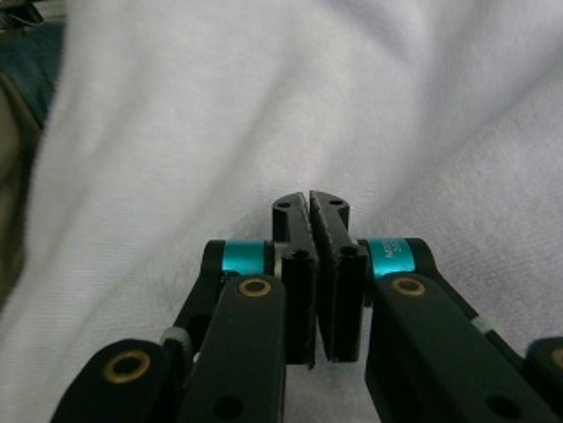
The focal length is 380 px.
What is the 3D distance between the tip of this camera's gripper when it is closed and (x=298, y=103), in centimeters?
6.9

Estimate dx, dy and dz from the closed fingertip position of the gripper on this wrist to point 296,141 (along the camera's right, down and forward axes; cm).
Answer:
(0.1, -3.4, 3.9)

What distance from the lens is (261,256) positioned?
8.8 cm

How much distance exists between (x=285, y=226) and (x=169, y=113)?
89 millimetres

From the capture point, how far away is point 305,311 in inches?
3.26

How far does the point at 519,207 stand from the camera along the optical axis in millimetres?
126

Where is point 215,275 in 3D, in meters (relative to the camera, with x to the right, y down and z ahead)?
(-0.015, 0.014, 0.085)

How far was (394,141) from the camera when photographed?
15.7 centimetres

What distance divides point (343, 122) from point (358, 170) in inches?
0.84

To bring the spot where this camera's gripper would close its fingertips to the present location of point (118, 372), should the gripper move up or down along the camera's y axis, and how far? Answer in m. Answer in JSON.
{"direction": "down", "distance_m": 0.017}

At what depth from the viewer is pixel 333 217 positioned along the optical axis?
9.5 cm

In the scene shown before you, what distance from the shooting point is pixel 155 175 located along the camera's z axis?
15.0 cm

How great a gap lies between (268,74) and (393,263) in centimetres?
11.3

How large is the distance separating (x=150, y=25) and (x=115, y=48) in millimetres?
19

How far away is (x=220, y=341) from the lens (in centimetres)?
5.8

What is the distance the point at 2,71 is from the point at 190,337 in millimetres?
319

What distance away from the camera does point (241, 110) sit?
16.3 centimetres

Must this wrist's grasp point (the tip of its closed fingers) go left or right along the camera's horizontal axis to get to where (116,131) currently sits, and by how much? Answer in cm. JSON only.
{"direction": "left", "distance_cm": 7.3}

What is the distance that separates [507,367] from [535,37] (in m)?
0.15

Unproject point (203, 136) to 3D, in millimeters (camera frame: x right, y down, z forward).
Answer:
(-33, -31, 158)

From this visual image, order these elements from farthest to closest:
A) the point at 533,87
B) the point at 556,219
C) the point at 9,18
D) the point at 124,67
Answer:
the point at 9,18, the point at 124,67, the point at 533,87, the point at 556,219

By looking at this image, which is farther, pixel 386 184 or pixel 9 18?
pixel 9 18

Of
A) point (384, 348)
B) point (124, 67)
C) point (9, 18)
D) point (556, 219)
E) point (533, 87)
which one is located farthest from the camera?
point (9, 18)

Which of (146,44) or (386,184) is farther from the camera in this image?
(146,44)

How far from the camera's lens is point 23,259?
21.6 cm

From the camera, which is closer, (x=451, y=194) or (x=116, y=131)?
(x=451, y=194)

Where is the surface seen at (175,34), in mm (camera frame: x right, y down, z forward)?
(-47, -79, 168)
